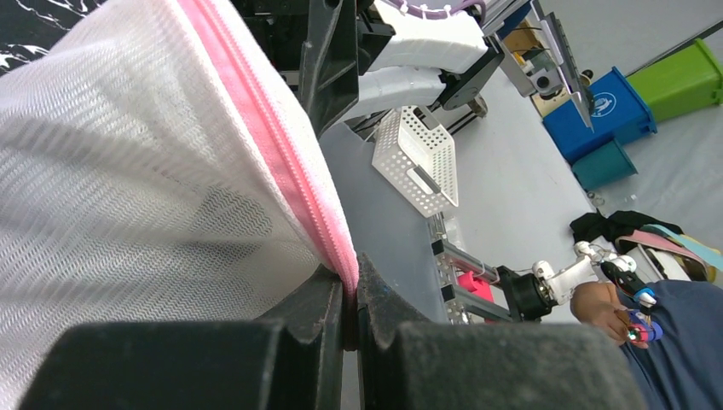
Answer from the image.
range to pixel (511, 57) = 0.733 m
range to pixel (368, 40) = 0.351 m
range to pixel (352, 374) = 0.477 m
